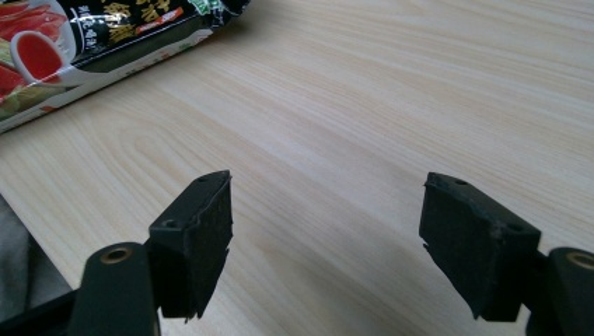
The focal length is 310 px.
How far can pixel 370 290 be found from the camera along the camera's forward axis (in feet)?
0.387

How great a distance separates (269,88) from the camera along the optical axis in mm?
180

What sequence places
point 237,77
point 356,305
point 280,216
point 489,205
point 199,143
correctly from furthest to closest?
1. point 237,77
2. point 199,143
3. point 280,216
4. point 356,305
5. point 489,205

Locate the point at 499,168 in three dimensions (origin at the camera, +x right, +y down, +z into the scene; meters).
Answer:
(0.089, 0.000, 0.133)

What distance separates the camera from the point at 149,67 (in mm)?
209

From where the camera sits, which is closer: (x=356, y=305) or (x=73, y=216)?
(x=356, y=305)

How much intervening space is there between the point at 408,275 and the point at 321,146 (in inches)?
2.79

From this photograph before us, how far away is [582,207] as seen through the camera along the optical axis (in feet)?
0.392

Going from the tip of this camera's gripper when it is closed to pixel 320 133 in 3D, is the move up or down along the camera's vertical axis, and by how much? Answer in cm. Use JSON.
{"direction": "up", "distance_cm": 2.4}

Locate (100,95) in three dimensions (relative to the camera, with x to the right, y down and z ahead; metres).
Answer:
(-0.133, -0.049, 0.204)

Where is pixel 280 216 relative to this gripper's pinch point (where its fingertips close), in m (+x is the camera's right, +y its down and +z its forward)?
(-0.016, 0.016, 0.027)

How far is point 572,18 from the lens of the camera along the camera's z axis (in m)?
0.167

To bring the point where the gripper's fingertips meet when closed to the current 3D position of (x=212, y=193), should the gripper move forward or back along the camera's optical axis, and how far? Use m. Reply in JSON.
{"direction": "back", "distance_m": 0.033}

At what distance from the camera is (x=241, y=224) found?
14.1 cm

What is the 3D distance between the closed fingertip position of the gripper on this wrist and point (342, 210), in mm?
29

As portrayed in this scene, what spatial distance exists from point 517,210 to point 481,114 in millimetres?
50

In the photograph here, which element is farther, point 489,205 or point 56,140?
point 56,140

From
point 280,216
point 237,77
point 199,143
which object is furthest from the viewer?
point 237,77

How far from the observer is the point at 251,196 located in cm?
14.7

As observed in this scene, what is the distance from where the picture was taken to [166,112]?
0.185 metres

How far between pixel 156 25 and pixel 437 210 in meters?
0.194

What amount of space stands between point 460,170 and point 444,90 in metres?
0.047

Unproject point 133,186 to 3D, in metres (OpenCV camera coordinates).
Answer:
(-0.087, 0.010, 0.162)

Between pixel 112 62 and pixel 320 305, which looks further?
pixel 112 62

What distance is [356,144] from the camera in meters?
0.151

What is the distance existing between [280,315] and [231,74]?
0.465 feet

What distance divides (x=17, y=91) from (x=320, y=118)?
177mm
